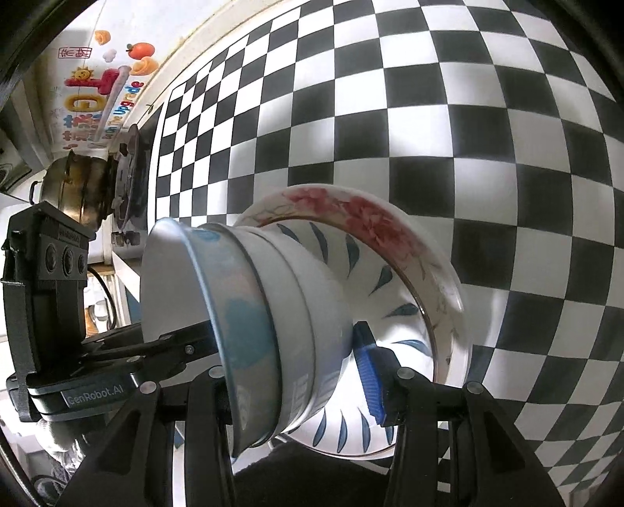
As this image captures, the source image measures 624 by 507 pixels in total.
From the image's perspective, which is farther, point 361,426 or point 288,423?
point 361,426

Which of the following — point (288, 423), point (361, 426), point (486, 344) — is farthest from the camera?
point (361, 426)

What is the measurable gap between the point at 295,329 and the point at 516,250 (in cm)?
12.3

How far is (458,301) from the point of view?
0.090 m

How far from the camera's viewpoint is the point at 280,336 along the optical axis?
78 millimetres

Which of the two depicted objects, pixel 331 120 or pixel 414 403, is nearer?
pixel 414 403

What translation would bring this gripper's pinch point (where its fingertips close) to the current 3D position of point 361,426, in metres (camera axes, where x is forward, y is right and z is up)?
(0.007, 0.034, -0.075)

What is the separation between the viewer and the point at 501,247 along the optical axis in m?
0.102

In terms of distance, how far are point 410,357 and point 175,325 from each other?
160mm

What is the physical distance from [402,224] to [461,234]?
0.152 ft

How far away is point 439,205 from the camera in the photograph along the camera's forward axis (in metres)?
0.120

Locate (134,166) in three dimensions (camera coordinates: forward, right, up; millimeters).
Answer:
(323, -317, 176)

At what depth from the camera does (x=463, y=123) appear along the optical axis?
10.2 centimetres

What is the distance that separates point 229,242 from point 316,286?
0.040m

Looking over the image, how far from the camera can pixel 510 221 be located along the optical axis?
0.316 ft

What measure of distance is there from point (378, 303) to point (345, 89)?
148mm

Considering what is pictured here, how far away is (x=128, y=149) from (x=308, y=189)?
0.496 m

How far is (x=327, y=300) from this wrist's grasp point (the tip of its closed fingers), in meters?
0.034

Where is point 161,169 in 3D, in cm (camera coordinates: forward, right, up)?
(32.5, -25.1, 15.9)

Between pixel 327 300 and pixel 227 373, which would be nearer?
pixel 227 373

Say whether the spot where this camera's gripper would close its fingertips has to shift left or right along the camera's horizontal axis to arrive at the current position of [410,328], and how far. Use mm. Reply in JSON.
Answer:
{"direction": "right", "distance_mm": 49}

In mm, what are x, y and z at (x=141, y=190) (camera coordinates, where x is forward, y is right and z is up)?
(353, -315, 138)

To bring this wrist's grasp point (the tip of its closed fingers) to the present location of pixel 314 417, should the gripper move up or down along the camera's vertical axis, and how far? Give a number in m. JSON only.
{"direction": "down", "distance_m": 0.084}

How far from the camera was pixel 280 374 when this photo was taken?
3.07 inches

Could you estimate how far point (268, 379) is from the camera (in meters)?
0.074

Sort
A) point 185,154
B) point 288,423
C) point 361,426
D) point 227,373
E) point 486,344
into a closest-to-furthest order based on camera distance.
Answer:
point 227,373
point 288,423
point 486,344
point 361,426
point 185,154

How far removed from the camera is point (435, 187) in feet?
0.394
